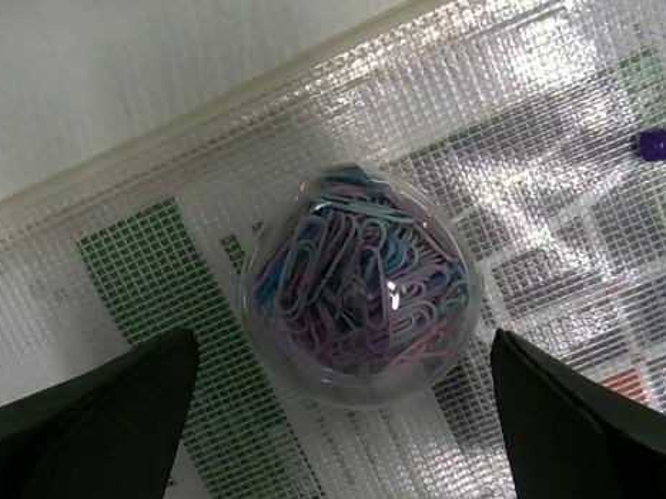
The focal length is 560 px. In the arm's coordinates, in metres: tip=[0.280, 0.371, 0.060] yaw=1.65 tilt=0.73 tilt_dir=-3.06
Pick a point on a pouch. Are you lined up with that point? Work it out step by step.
Pouch: at (552, 402)
Going straight down, the gripper lands at: (343, 344)
Gap right in the image ~ 0.041 m
Gap up in the image ~ 0.002 m
Image right, in the arm's axes = (cos(yaw), sin(yaw)) = (cos(1.65), sin(1.65)) = (-0.079, 0.997)
Image up, in the arm's axes = (-sin(yaw), cos(yaw)) = (-0.997, -0.079)
Move = gap right * image right + gap up * image up = 0.041 * (-0.079, 0.997) + 0.002 * (-0.997, -0.079) = (-0.005, 0.041) m
Goal = tip + move = (0.280, 0.371) + (-0.005, 0.041) = (0.275, 0.412) m
Length of the move = sqrt((-0.005)**2 + 0.041**2) = 0.041 m
Lined up (within 0.02 m)? 0.041 >= 0.02, so no
